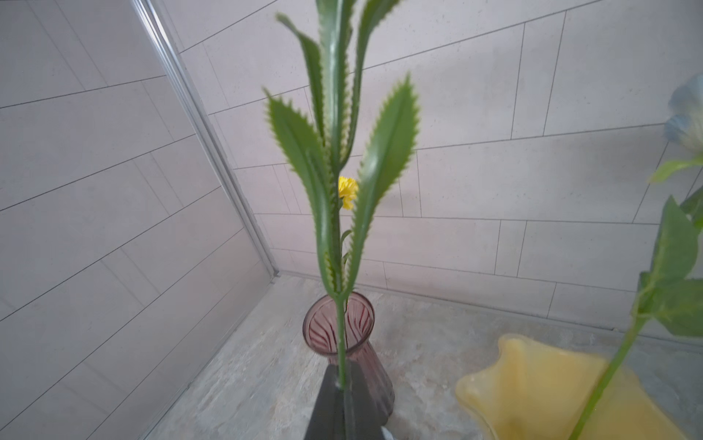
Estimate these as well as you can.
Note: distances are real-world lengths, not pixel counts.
The direct distance between the spot at 107,213 and the spot at 211,187 works out to 8.8 in.
The real-world distance between the spot at 500,325 and the spot at 353,364 is approximately 20.4 in.
The depth of the spot at 107,213 is 19.3 in.
Of the spot at 577,13 and the spot at 353,364, the lower depth value goes to the spot at 353,364.
How much farther the spot at 211,187 is than the spot at 500,325 from the camera: 7.2 in.
